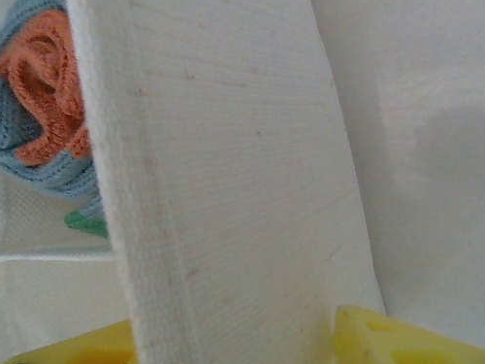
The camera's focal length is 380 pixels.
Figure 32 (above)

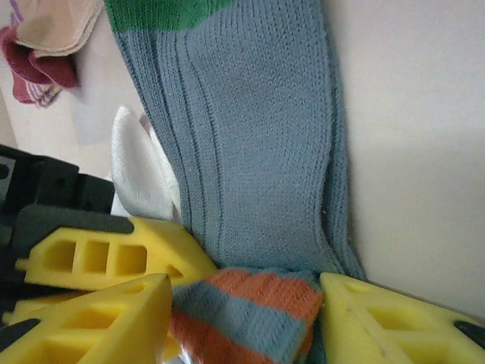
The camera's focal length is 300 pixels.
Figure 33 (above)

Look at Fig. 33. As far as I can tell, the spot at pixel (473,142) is 0.062 m from the camera.
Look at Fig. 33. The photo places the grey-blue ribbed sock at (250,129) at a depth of 0.099 m.
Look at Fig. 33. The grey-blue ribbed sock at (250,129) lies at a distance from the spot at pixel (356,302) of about 0.060 m.
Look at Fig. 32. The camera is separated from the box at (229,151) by 0.063 m.
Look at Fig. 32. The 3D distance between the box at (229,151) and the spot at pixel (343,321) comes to 0.047 m.
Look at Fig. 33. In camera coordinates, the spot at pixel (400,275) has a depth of 0.081 m.
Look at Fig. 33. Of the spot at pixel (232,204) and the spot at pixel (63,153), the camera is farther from the spot at pixel (63,153).
